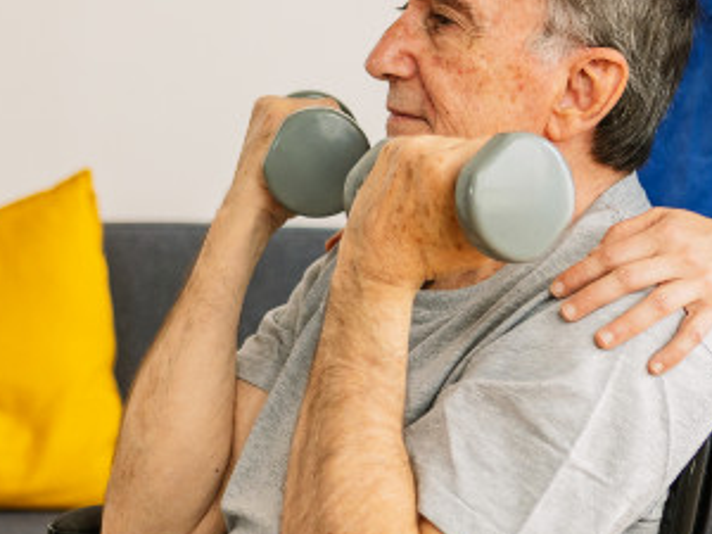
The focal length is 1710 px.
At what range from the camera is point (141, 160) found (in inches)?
131

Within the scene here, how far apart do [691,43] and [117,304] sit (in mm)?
1679

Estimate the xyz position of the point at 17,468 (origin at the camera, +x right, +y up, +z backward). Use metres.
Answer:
(-0.54, -0.32, -2.75)

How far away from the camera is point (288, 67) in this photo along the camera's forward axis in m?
3.22

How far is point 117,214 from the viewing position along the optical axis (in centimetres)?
337

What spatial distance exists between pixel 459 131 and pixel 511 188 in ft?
0.85

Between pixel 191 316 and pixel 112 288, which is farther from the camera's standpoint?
pixel 112 288

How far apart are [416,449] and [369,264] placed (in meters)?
0.14

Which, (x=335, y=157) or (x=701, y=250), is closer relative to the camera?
(x=701, y=250)

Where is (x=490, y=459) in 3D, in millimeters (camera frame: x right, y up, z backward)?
(94, -134, -1196)

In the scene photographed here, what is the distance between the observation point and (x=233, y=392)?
5.08ft

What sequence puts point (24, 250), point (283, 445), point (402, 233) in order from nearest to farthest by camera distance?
1. point (402, 233)
2. point (283, 445)
3. point (24, 250)

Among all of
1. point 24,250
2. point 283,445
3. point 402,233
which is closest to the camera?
point 402,233

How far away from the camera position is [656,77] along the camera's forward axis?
1.40 meters

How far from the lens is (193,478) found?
59.5 inches

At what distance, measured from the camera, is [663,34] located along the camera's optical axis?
4.59 ft

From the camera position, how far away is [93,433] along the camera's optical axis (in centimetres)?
278

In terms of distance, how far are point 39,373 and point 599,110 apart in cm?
159

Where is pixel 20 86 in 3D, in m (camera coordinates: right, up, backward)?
(-0.67, 0.36, -3.44)

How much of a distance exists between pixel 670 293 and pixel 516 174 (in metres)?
0.16

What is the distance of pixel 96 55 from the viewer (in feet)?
11.1

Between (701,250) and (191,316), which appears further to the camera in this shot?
(191,316)

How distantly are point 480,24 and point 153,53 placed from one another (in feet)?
6.62
